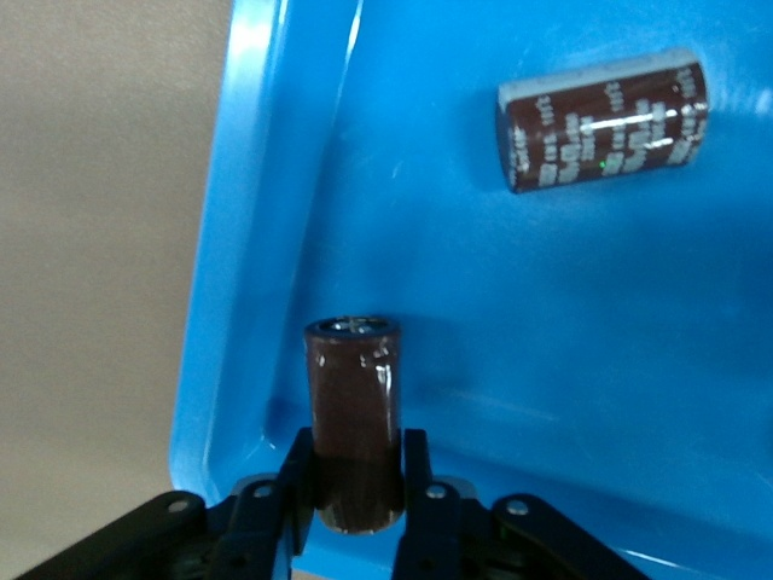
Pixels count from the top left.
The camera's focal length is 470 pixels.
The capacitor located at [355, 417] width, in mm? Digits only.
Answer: 26
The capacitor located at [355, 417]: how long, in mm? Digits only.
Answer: 65
